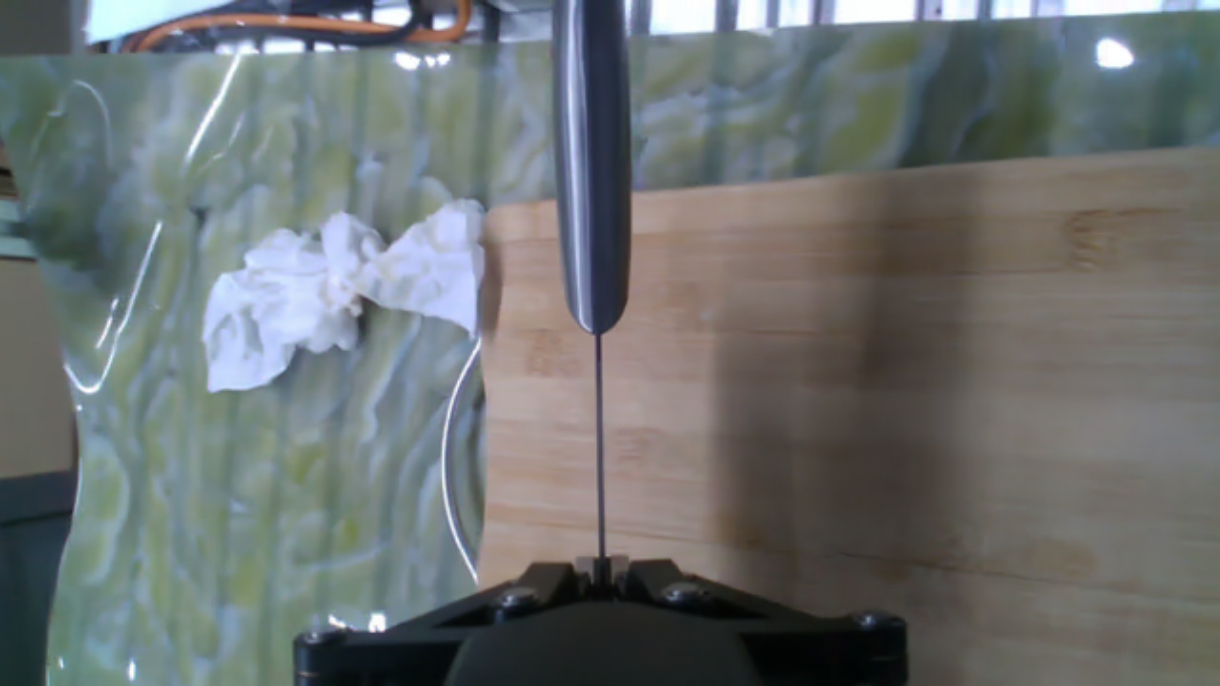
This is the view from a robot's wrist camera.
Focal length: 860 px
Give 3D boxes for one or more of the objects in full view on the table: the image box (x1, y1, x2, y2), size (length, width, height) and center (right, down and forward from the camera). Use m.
crumpled white tissue: [202, 200, 484, 393]; [0.208, 0.075, 0.025]; [-0.144, -0.027, 0.444] m

